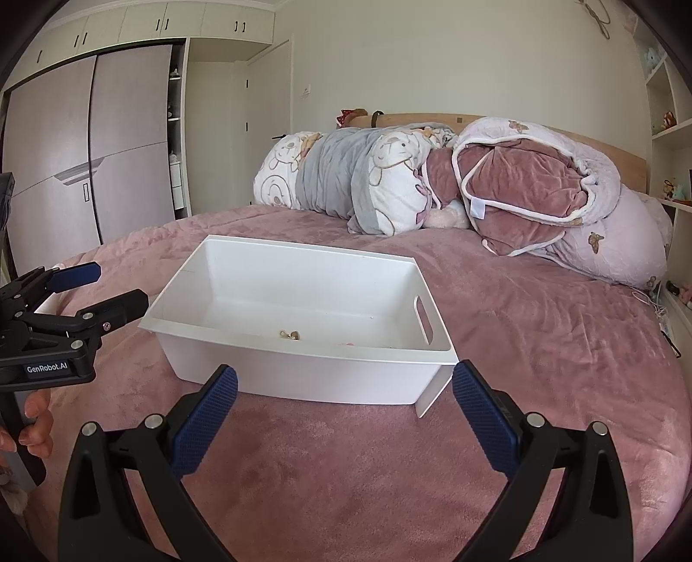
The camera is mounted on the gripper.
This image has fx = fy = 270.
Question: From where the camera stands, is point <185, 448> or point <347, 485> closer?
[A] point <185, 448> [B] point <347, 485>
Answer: A

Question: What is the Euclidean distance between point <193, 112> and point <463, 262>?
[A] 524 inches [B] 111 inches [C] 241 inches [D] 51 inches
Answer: B

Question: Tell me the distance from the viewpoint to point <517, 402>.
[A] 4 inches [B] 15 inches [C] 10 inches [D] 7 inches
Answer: C

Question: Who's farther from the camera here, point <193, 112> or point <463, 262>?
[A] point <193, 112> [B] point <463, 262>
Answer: A

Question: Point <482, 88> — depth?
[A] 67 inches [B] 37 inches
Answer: B

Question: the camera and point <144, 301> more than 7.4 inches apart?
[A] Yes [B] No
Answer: B

